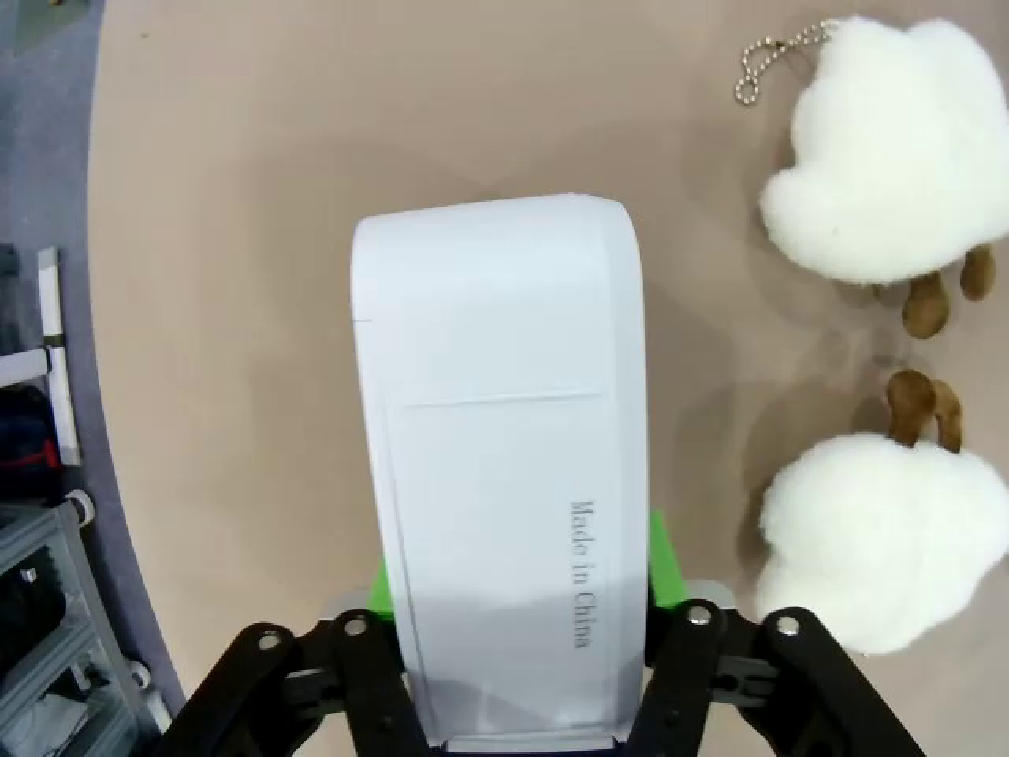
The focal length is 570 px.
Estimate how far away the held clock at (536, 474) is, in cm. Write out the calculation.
True span ≈ 4.7 cm
Edges: (374, 489), (647, 464)
Span in pixels = √((647 - 374)² + (489 - 464)²) = 274 px
Depth = focal length · true span / span in pixels = 570 · 4.7 / 274 = 9.8 cm
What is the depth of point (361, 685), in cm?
8.4
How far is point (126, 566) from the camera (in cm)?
106.5
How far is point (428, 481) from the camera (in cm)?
9.5
